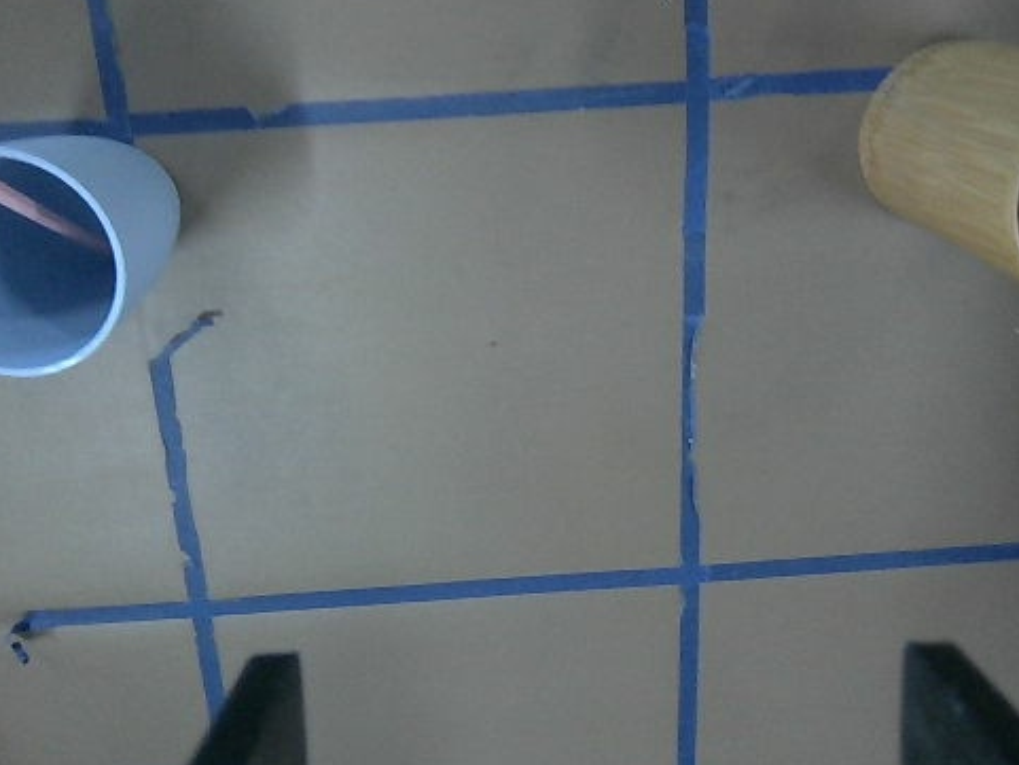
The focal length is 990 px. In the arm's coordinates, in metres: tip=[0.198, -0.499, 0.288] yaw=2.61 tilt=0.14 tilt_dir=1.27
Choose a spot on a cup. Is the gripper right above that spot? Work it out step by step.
Cup: pixel (11, 261)
Spot straight below the gripper: (528, 284)
Offset right in the image ≈ -0.204 m
Offset up in the image ≈ 0.026 m
Image right, in the arm's axes = (cos(yaw), sin(yaw)) = (cos(2.61), sin(2.61)) = (-0.862, 0.507)
Image up, in the arm's axes = (-sin(yaw), cos(yaw)) = (-0.507, -0.862)
Move = offset right · image right + offset up · image up = -0.204 · (-0.862, 0.507) + 0.026 · (-0.507, -0.862) = (0.163, -0.126) m
Goal = tip + move = (0.198, -0.499) + (0.163, -0.126) = (0.361, -0.625) m
Length of the move = √(0.163² + (-0.126)²) = 0.206 m
Lined up (within 0.02 m)? 0.206 ≥ 0.02, so no
